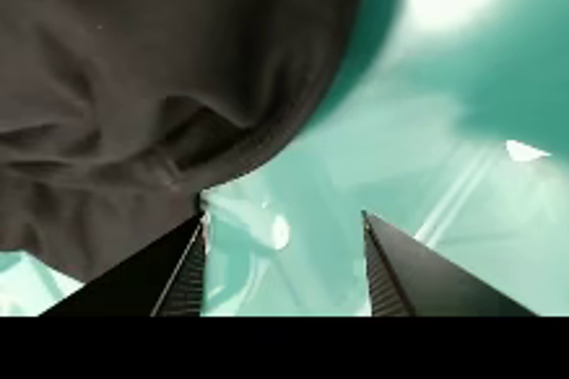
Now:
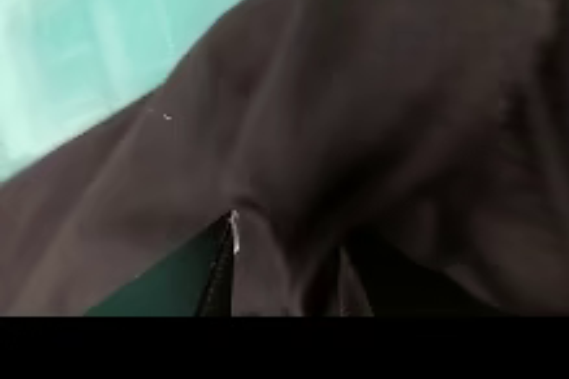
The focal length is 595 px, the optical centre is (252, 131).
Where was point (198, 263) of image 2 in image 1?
on the gripper
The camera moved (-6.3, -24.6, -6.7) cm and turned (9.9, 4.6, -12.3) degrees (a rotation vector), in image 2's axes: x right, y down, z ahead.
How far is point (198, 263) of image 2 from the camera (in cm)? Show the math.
Same point in image 1: it moves with the camera, so can't triangulate
Depth by eye: about 12.9 cm
